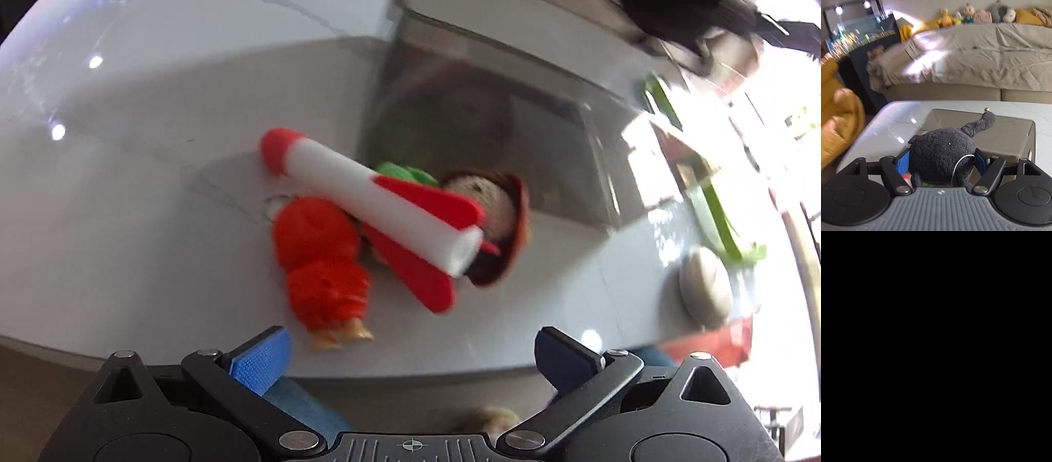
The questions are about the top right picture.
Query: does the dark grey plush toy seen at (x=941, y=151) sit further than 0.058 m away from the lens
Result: yes
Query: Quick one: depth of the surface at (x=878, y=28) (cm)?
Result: 140.1
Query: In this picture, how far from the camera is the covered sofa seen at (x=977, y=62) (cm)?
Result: 90.5
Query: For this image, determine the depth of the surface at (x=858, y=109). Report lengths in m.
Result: 0.793
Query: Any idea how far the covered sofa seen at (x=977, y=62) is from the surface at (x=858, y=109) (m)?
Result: 0.924
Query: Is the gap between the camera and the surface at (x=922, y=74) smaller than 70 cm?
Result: no
